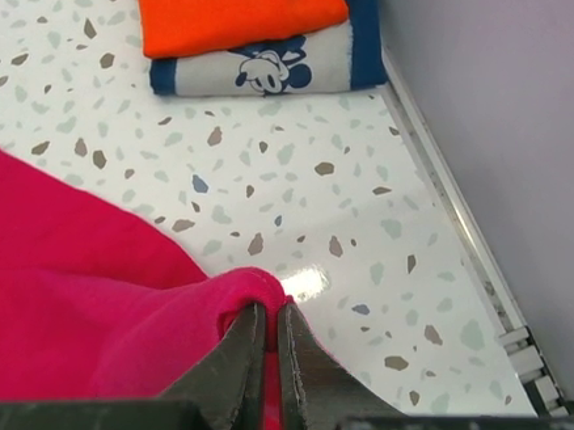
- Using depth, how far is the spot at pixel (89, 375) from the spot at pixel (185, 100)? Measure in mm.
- about 283 mm
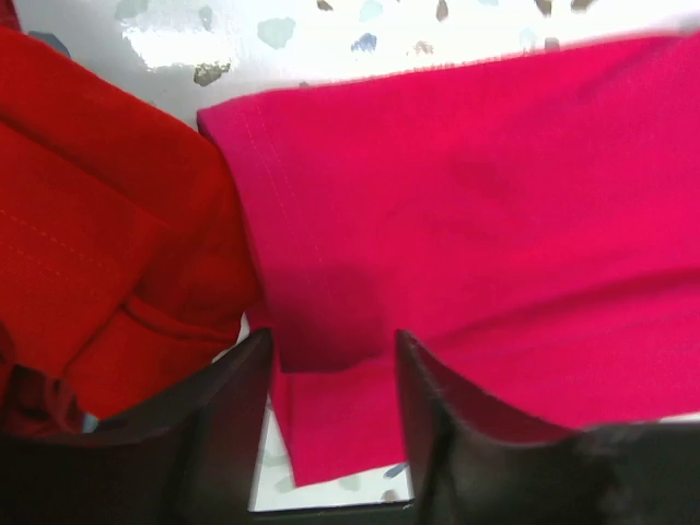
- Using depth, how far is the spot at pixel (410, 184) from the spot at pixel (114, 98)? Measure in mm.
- about 115 mm
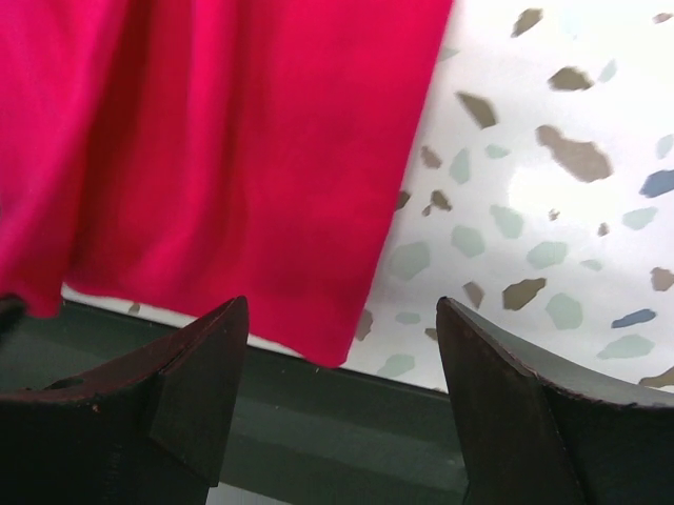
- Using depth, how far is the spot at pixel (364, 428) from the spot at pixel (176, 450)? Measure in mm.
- about 154 mm
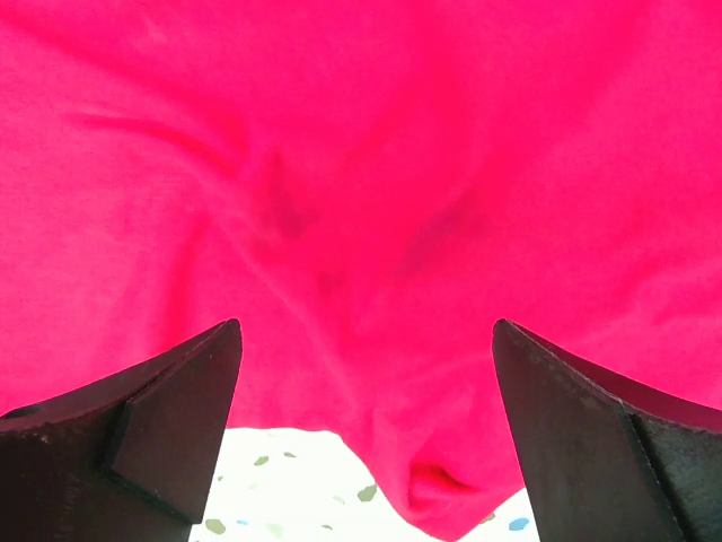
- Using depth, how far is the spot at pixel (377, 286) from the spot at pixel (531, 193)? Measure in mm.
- about 78 mm
